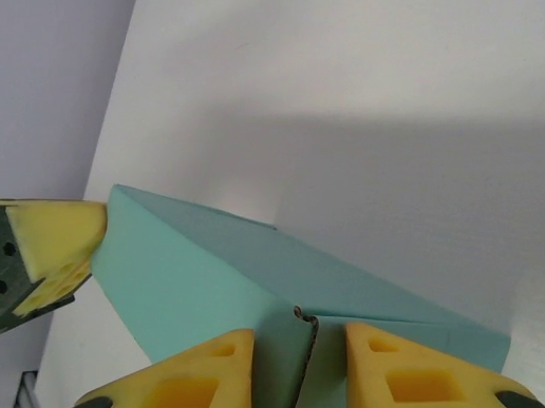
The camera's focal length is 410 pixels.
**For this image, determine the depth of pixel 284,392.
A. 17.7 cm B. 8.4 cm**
B.

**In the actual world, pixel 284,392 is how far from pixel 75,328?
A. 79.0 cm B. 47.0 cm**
B.

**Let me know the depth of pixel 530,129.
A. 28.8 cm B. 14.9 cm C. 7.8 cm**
B.

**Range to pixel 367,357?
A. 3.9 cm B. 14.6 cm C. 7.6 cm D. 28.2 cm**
C.

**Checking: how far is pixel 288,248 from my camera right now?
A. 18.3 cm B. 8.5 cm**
A.

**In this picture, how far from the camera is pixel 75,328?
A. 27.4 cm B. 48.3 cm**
B.

